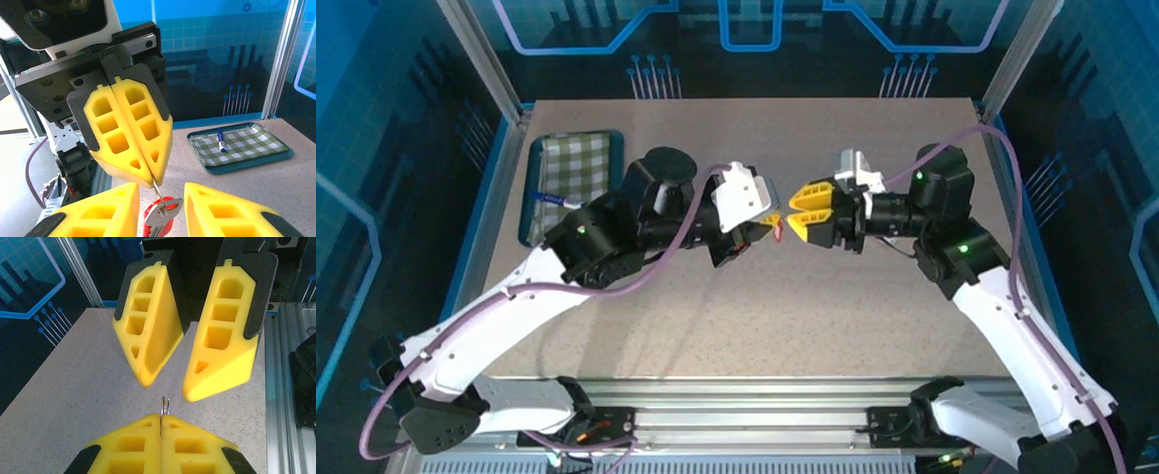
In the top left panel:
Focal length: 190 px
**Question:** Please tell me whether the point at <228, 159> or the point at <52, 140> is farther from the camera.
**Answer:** The point at <228, 159>.

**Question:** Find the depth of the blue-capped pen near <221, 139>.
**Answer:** About 67.8 cm.

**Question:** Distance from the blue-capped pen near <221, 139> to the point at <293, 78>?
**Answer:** About 38.5 cm.

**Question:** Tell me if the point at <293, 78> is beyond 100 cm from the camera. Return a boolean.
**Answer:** False

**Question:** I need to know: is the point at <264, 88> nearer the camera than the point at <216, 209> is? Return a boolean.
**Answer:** False

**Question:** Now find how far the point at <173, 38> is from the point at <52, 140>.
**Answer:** About 51.2 cm.

